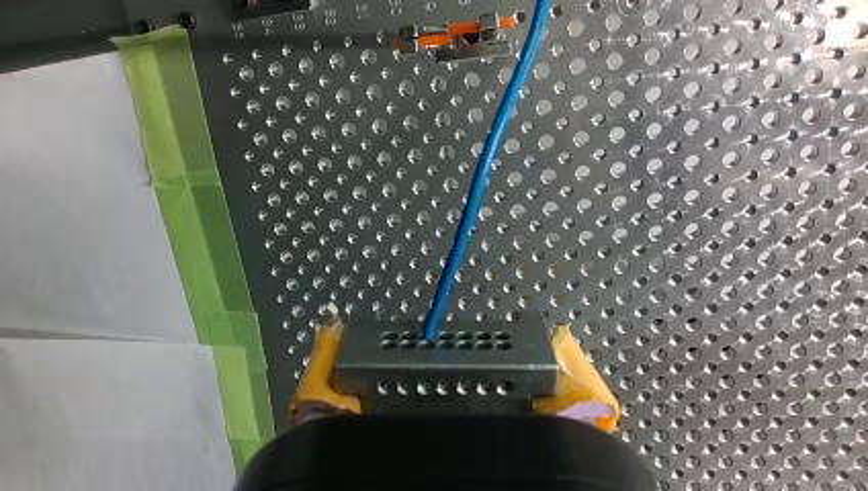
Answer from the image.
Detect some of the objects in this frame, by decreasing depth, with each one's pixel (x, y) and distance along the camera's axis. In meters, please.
1. white paper sheet: [78, 414], 0.515 m
2. white paper sheet: [84, 248], 0.453 m
3. green tape: [162, 78], 0.396 m

